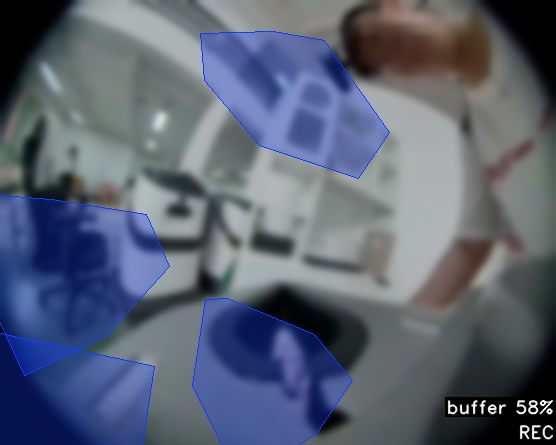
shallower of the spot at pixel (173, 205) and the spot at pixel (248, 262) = spot at pixel (248, 262)
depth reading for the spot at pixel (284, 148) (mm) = 573
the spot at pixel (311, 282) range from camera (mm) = 504
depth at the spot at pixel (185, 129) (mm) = 2366
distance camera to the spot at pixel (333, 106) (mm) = 619
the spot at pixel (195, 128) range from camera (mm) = 2326
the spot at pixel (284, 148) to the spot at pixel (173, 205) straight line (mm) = 726
